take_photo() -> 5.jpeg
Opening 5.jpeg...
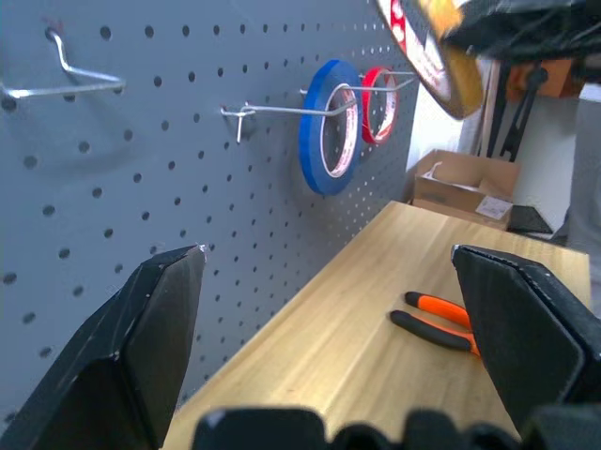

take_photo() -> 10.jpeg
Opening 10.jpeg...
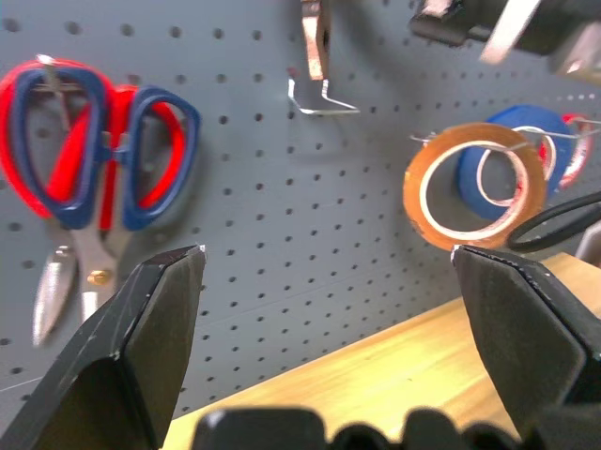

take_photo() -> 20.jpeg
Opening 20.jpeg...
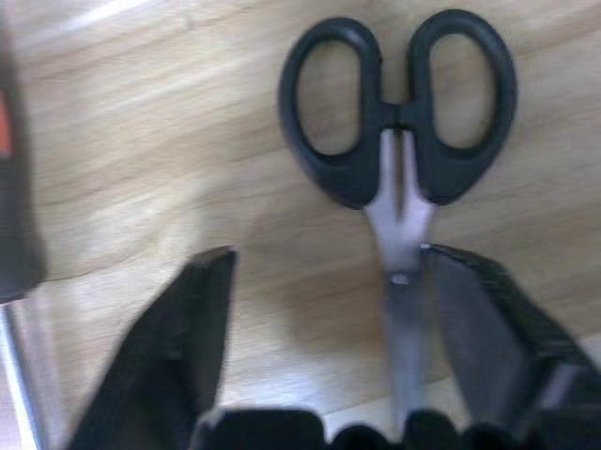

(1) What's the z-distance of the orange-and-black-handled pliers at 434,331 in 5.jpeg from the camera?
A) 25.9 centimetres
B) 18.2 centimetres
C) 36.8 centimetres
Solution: C)
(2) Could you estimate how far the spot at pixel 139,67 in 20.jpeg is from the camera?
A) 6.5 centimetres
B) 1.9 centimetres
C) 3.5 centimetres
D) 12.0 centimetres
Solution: D)
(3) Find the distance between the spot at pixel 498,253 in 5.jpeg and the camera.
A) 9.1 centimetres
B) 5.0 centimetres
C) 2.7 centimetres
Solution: A)
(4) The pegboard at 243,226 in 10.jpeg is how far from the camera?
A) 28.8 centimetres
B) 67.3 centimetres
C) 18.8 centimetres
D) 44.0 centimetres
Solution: A)
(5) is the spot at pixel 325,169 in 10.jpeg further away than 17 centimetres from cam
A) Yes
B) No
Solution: A)
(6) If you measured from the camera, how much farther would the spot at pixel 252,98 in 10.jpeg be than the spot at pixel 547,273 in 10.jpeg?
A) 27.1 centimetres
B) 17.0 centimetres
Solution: B)
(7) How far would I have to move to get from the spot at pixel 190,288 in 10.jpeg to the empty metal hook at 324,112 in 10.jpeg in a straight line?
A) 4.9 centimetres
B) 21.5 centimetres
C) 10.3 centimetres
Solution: B)
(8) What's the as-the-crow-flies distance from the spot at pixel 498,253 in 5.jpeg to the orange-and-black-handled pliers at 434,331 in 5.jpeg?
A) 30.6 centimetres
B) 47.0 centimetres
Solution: A)
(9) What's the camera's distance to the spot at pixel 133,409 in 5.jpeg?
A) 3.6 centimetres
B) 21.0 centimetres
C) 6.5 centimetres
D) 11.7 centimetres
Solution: C)
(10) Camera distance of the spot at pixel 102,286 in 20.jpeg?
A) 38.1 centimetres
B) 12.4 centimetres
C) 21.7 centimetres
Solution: B)
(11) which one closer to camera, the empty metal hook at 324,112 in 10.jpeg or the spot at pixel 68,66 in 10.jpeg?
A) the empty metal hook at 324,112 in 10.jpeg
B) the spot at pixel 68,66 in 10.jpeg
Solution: B)
